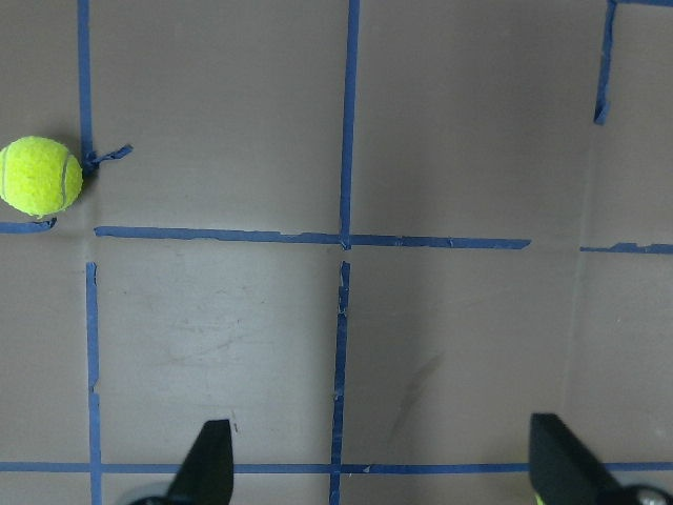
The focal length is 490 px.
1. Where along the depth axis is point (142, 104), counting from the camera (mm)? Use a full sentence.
The z-distance from the camera to point (142, 104) is 447 millimetres.
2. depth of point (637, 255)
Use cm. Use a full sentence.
Point (637, 255) appears at a camera distance of 49.7 centimetres.
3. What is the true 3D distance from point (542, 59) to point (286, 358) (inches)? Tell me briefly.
Straight-line distance, point (542, 59) to point (286, 358): 15.0 inches.
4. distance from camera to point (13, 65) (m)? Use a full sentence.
In camera coordinates, point (13, 65) has a depth of 0.434 metres.
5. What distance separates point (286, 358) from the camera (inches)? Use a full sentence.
The distance from the camera to point (286, 358) is 19.3 inches.
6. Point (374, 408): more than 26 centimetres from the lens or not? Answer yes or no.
Yes
